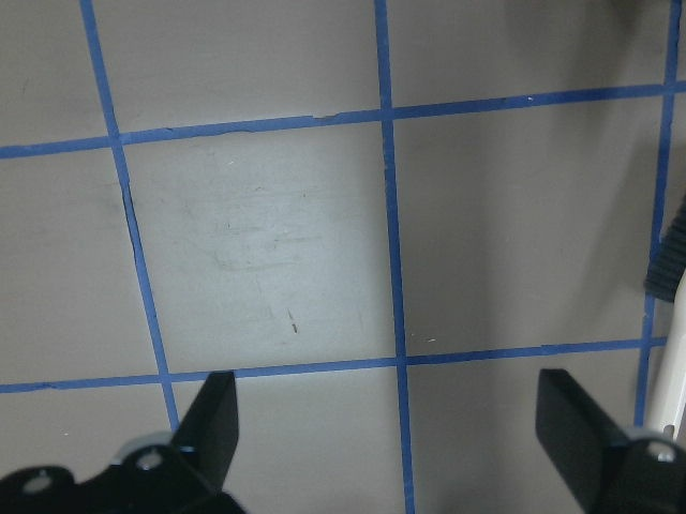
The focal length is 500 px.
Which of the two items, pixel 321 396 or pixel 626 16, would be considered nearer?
pixel 626 16

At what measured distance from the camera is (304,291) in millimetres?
476

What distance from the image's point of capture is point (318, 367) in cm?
49.8

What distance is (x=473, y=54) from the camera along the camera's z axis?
1.363 feet

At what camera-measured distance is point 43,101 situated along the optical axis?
429 mm

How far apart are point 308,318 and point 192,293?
112mm

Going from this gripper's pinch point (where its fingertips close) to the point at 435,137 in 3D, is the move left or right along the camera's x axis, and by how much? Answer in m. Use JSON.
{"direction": "right", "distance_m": 0.061}

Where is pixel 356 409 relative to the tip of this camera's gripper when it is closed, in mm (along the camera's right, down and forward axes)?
(-7, 119, 352)

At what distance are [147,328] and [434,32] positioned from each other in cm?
37.6

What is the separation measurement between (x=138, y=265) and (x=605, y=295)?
0.44 m

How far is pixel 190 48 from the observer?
41.6 centimetres

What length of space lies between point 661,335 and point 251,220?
0.41 m

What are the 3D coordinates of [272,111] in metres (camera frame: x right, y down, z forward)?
(-0.068, -0.123, 0.430)

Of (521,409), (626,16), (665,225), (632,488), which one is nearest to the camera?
(632,488)

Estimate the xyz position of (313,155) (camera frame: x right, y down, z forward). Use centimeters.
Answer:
(-3.3, -8.8, 44.0)

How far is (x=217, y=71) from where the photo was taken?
0.42 metres

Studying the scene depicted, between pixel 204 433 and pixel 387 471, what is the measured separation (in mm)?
466

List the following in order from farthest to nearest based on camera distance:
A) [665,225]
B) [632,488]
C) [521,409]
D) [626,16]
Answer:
[521,409] > [665,225] > [626,16] > [632,488]

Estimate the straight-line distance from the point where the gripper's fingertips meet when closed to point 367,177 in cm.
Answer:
30.5

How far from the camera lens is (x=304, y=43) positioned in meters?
0.41

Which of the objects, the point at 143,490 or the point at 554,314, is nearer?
the point at 143,490

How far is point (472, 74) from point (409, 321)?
230mm

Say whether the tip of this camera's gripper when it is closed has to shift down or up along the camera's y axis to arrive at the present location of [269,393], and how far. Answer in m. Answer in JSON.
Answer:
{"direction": "down", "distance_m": 0.101}

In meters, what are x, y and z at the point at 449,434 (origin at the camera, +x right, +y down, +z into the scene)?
(0.101, 0.185, 0.519)

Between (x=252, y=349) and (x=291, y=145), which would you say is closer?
(x=291, y=145)

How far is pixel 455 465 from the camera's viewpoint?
1.735ft

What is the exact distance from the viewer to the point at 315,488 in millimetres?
539
